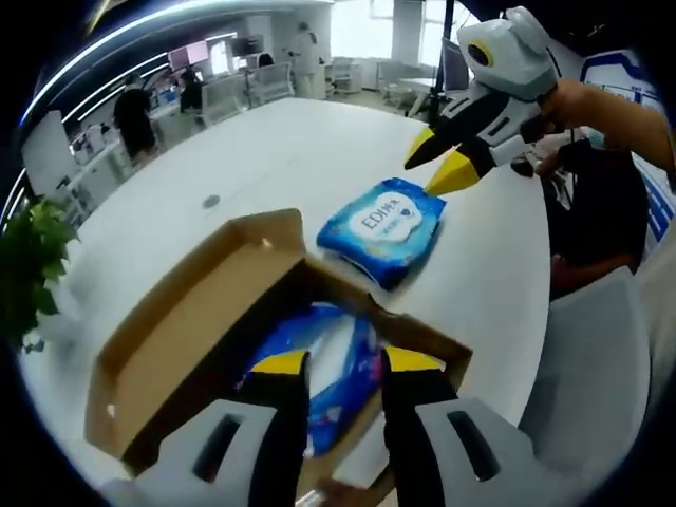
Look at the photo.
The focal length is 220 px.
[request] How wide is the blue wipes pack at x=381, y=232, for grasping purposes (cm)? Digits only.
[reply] 11.8
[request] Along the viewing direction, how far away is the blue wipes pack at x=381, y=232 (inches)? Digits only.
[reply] 10.4
